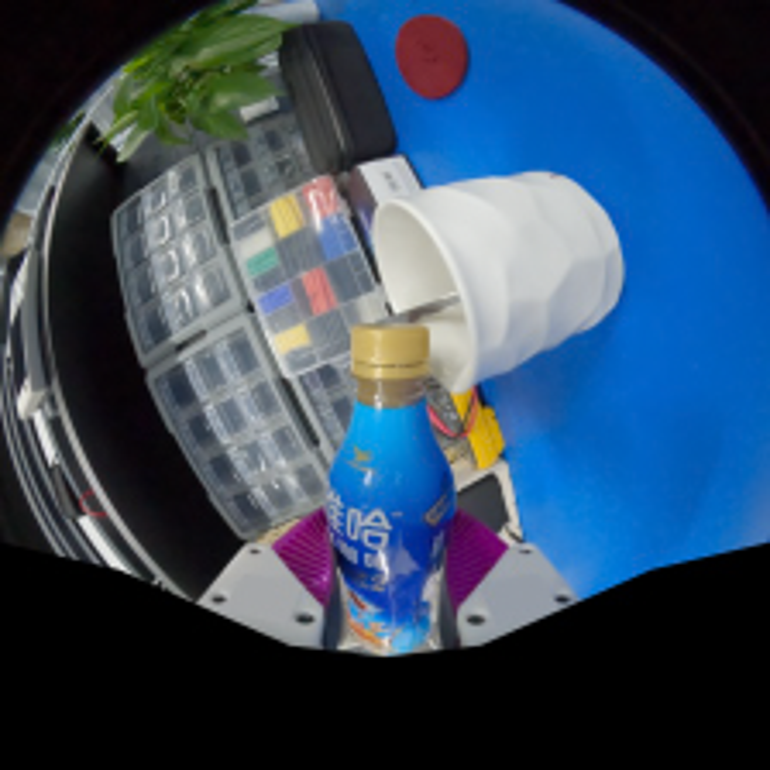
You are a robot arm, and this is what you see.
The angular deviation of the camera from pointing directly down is 81 degrees.
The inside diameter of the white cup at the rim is 7.4 centimetres.
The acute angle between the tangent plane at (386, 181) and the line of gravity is 1 degree.
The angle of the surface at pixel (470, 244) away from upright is 3 degrees.
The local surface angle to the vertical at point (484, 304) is 4 degrees.
